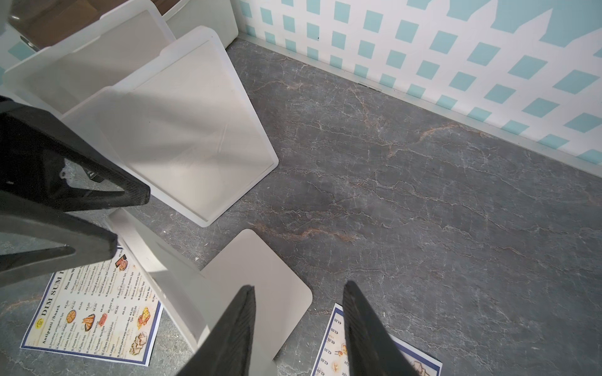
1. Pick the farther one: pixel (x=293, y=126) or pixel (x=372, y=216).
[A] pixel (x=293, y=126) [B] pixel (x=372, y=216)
[A]
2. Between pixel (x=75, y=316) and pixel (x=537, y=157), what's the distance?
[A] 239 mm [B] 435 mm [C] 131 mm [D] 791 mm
[D]
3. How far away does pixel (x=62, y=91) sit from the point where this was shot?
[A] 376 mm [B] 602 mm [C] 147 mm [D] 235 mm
[D]
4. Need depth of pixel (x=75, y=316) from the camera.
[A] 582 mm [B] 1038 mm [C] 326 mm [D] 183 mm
[C]
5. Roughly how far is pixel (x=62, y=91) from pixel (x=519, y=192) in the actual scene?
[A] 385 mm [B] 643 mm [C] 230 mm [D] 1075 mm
[B]
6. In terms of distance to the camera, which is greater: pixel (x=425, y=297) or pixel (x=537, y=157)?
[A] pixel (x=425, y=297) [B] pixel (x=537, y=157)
[B]
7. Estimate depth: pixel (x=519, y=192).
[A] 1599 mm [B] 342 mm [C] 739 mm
[B]
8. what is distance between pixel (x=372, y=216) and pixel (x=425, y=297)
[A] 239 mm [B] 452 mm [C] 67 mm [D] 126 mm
[D]
